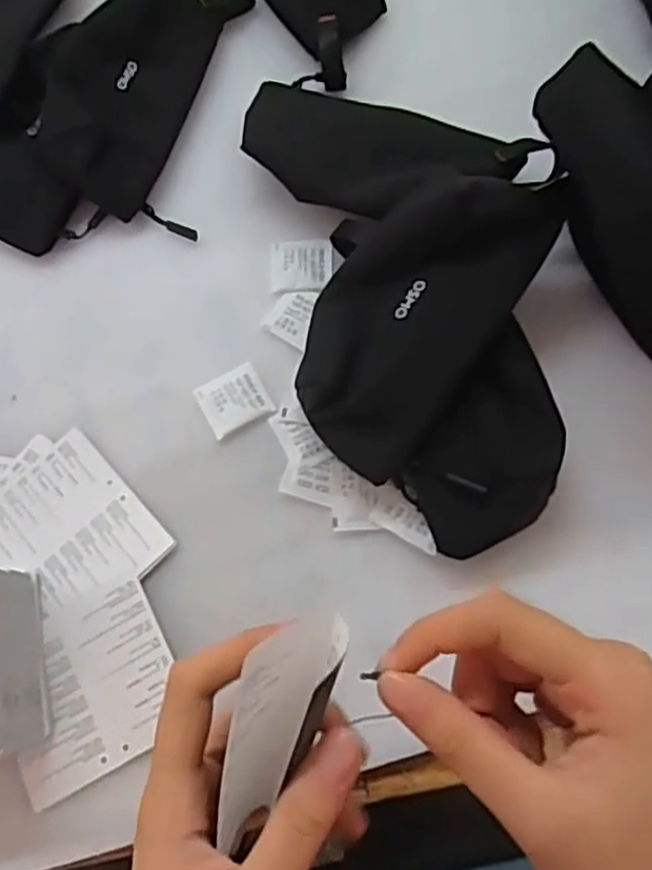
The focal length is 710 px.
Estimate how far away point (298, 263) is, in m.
0.483
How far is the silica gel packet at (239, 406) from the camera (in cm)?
44.9
